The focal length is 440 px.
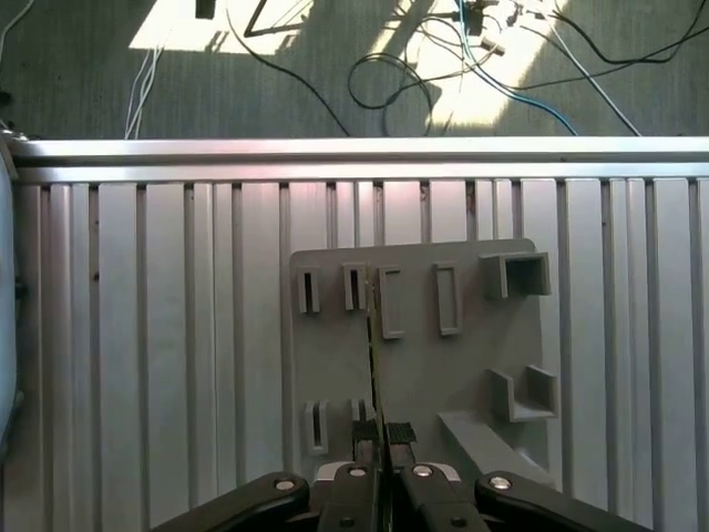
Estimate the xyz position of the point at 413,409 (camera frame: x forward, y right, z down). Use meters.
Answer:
(0.362, 0.050, 0.113)

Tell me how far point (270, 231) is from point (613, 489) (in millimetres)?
367

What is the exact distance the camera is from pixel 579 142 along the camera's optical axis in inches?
14.82

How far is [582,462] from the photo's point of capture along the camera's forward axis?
0.372 m

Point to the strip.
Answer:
[373, 355]

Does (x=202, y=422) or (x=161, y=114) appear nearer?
(x=202, y=422)

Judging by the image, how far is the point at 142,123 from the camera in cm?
119.7

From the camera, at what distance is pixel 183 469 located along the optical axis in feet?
1.186

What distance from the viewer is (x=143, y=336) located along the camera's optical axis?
36.7 centimetres

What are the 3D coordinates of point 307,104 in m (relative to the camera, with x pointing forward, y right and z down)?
(1.210, -0.125, -0.463)

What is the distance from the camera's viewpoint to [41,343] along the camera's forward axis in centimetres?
36.0

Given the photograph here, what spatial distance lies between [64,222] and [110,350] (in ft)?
0.375

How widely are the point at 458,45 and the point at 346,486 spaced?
1351 mm

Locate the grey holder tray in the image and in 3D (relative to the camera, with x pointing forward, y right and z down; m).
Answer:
(443, 378), at (0.363, 0.075, 0.088)

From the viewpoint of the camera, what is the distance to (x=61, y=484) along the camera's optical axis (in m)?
0.358

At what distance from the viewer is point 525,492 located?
0.317 ft

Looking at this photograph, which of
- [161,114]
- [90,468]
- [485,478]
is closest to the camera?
[485,478]

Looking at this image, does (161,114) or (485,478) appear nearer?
(485,478)

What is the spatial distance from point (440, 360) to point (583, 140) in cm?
22.7
